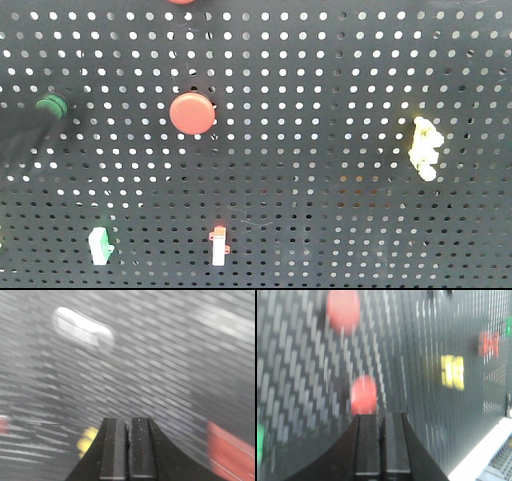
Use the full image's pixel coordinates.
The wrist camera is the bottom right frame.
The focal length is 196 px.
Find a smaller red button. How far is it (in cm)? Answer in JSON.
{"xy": [363, 394], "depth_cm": 24.3}
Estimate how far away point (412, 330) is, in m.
0.32
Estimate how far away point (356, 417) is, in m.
0.11
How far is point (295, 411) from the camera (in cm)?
22.3
